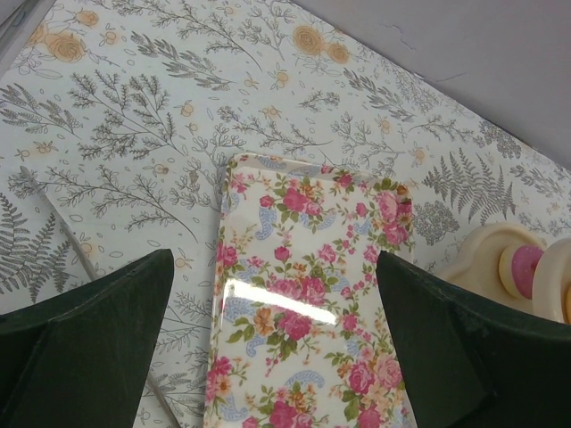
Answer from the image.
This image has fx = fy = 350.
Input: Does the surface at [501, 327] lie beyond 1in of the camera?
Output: Yes
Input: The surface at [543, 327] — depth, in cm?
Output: Around 7.0cm
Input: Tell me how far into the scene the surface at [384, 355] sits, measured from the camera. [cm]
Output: Around 36.0cm
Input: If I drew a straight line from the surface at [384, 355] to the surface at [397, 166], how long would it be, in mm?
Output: Around 216mm
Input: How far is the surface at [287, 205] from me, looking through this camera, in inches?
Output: Around 14.1in
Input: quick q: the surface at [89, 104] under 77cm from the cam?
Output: Yes
